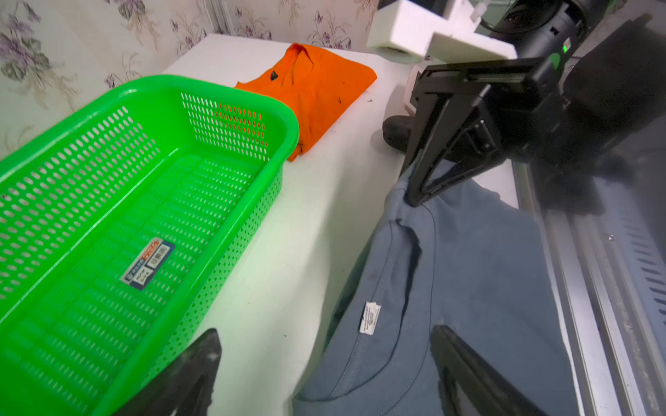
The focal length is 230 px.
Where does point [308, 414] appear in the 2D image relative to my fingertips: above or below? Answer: below
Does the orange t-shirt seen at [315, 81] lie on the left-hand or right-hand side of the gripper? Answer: left
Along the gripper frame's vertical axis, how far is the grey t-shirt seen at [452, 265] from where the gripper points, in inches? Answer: 3.4 in down
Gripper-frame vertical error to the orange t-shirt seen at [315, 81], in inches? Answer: 3.3 in up
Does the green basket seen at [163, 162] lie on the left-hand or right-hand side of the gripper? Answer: left
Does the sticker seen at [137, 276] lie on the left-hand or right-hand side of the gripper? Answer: left
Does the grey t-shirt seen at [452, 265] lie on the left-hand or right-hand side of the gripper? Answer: right
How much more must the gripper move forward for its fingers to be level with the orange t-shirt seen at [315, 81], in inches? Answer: 17.3 in
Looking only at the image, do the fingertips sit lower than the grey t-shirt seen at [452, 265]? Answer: yes
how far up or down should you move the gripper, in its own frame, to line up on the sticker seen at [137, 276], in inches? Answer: 3.9 in down
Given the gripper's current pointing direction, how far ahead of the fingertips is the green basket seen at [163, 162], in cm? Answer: 28.2 cm
